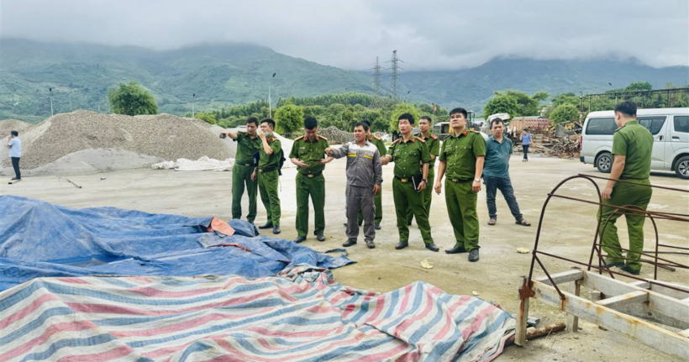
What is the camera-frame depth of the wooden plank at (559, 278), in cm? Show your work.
Edges: (539, 281), (583, 271)
Physical size across the line of sight ~ 32.5 cm
Size in pixels = sqrt((583 - 539)**2 + (281 - 271)**2) = 45 px
Focal length ~ 420 px
Distance = focal length * physical size / size in pixels = 420 * 32.5 / 45 = 303.3 cm
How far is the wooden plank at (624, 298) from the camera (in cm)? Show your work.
Edges: (597, 303), (647, 294)
Physical size across the line of sight ~ 32.3 cm
Size in pixels = sqrt((647 - 597)**2 + (303 - 294)**2) = 51 px
Distance = focal length * physical size / size in pixels = 420 * 32.3 / 51 = 266.0 cm
